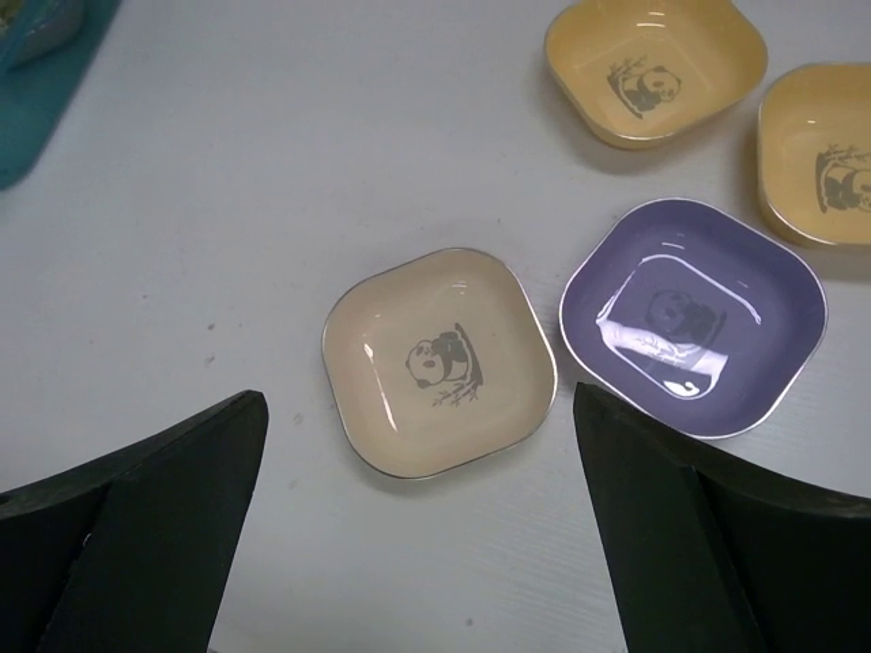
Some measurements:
Prompt: Hey, can you tell me if the cream plate near column 440, row 363 is narrower than 30 cm?
Response: Yes.

Prompt: To get the cream plate near column 440, row 363 over to the purple plate near column 690, row 313, would it have to go right or left in the image?
Response: Right.

Prompt: Which direction, right or left, gets the cream plate near column 440, row 363 over to the yellow plate near column 814, row 112?
Response: Right.

Prompt: Moving the cream plate near column 440, row 363 toward the yellow plate near column 814, row 112: up or down, as seen in the picture?
Response: Up.

Prompt: In the wrist camera image, which vertical direction is the purple plate near column 690, row 313 from the yellow plate near column 814, row 112? Reply with down or up.
Response: Down.

